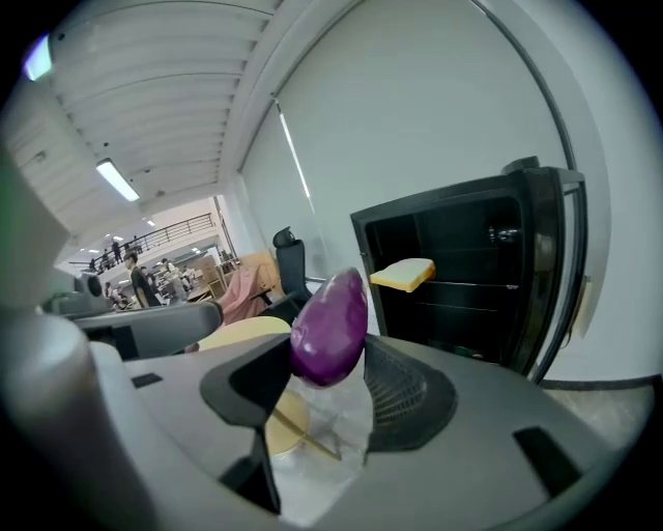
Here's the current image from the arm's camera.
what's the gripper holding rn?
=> a purple eggplant
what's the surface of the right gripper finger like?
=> It has a dark, ribbed, grid-like texture.
Report the depth value at the point at 238,218. (in meters)
=> about 2.74m
how much deeper in the frame is the point at 343,201 than the eggplant located at 332,328
(in meters)
=> about 1.05m
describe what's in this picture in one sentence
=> A wrist-camera view of a gripper with a purple eggplant between its fingers, near a black open-fronted cabinet-like appliance with a bread-slice-like item in front of it, in a large white room with people in the background.
